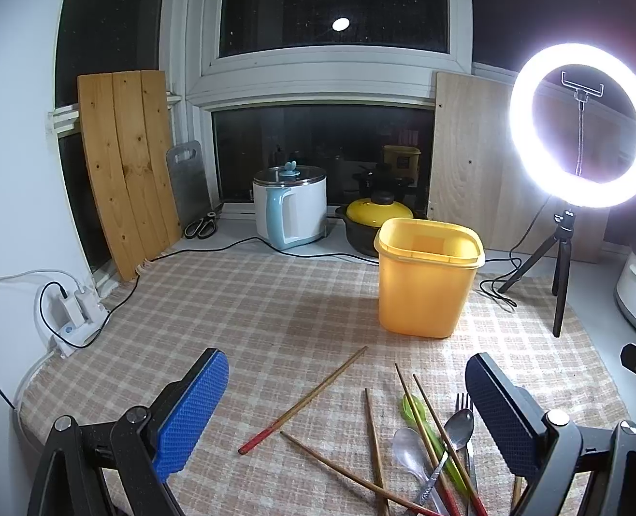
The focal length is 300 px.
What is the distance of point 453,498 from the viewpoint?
7.48 inches

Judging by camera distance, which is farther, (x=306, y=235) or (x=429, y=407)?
(x=306, y=235)

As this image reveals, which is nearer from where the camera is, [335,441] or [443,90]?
[335,441]

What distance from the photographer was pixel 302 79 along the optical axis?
614mm

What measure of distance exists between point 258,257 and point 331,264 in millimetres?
159

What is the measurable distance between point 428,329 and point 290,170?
0.448m

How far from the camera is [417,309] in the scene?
0.376 meters

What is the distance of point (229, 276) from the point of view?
22.03 inches

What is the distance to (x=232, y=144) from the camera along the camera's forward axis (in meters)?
0.796

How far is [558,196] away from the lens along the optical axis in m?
0.346

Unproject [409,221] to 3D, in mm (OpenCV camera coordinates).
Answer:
(135, -56, 427)

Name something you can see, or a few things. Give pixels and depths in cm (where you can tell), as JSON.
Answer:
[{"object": "tripod", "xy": [563, 273], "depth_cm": 36.0}, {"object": "kettle", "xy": [288, 210], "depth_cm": 60.6}, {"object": "empty yellow plastic bin", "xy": [427, 278], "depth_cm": 34.5}, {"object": "clear plastic spoon", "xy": [407, 444]}, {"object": "metal spoon", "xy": [457, 427], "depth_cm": 25.7}, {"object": "power strip", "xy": [78, 334]}]

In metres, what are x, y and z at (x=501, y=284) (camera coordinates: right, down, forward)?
(0.363, 0.049, 0.510)

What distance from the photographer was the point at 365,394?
324 millimetres

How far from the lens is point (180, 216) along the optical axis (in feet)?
2.376

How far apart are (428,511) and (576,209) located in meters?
0.466

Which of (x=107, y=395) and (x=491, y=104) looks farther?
(x=491, y=104)

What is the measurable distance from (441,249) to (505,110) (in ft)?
1.327
